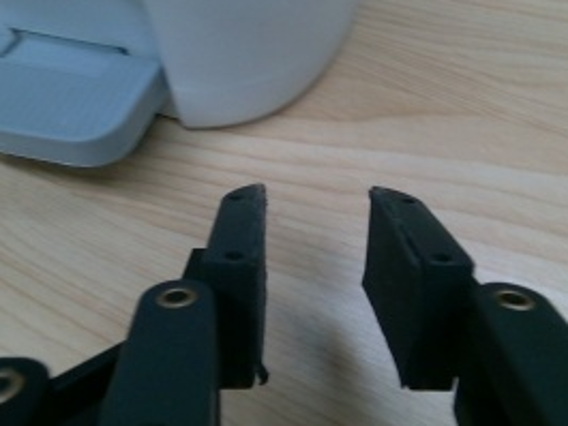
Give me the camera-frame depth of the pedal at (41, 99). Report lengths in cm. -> 13.2 centimetres
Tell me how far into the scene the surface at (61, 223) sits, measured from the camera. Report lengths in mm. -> 145 millimetres
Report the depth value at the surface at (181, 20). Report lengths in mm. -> 121 millimetres
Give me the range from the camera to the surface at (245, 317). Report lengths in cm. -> 7.6 centimetres
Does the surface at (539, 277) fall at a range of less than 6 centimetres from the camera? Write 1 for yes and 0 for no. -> 0
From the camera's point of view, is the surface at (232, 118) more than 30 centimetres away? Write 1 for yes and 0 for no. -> 0
